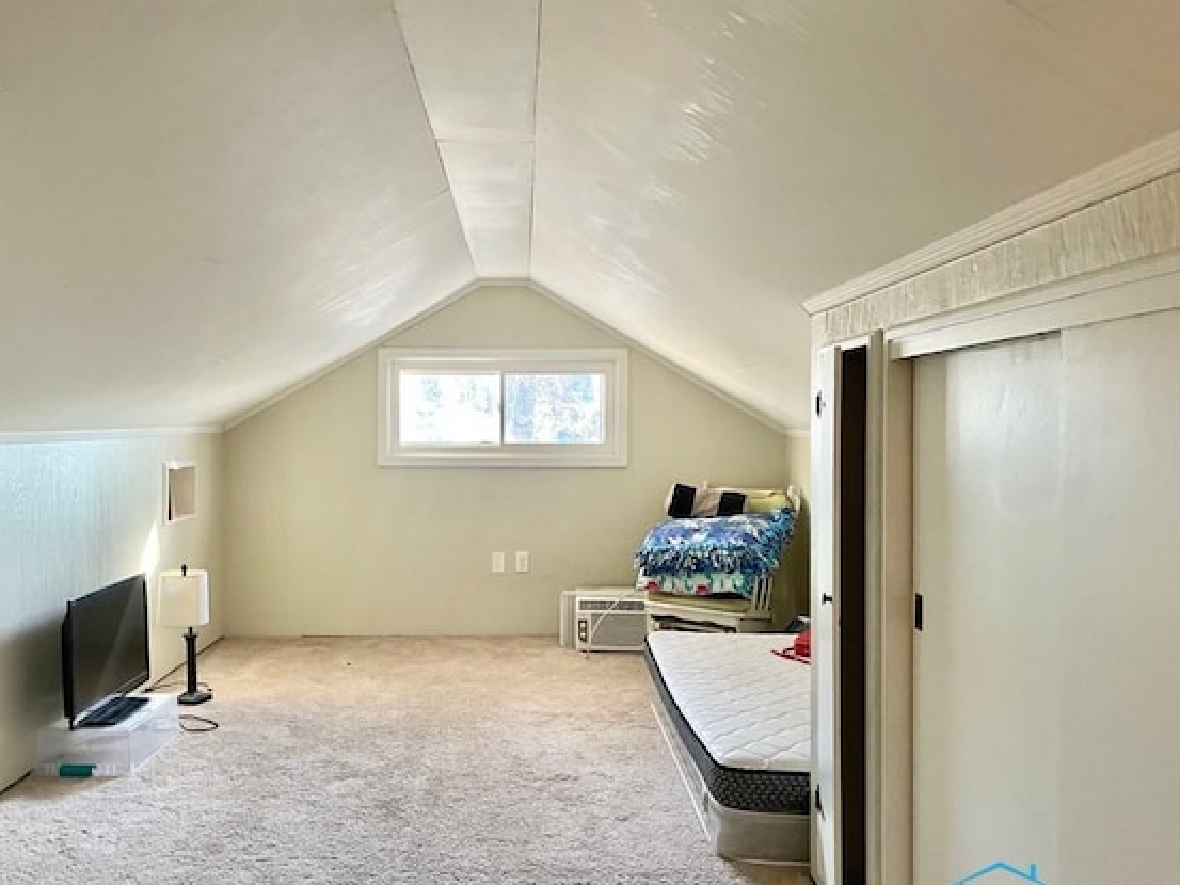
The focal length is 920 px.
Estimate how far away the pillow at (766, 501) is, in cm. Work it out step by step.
Endpoints: (745, 503), (792, 503)
Real size ~ 26.4 cm
Size in the image = 792 - 745 = 47 px
Depth = focal length * real size / size in the image = 920 * 26.4 / 47 = 516.8 cm
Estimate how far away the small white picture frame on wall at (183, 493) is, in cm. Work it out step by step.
Endpoints: (180, 464), (180, 520)
Real size ~ 29.9 cm
Size in the image = 520 - 464 = 56 px
Depth = focal length * real size / size in the image = 920 * 29.9 / 56 = 491.2 cm
